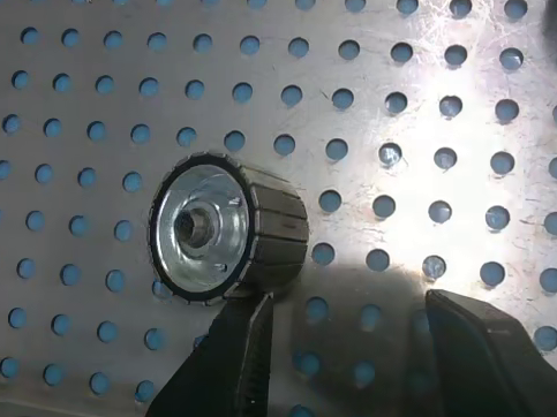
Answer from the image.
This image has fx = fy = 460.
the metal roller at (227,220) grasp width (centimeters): 4.1
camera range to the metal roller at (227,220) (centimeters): 10.3
